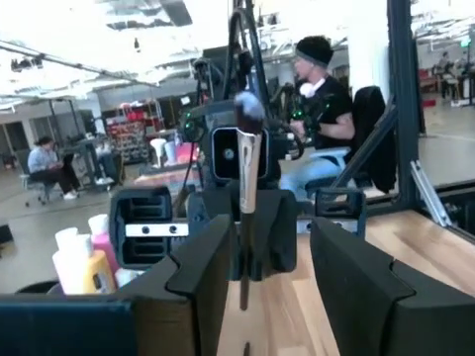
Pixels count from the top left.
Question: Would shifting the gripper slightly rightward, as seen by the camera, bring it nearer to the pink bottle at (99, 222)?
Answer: no

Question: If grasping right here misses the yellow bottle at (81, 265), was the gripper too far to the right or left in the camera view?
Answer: right

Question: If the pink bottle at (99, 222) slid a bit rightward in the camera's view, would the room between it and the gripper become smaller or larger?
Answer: smaller

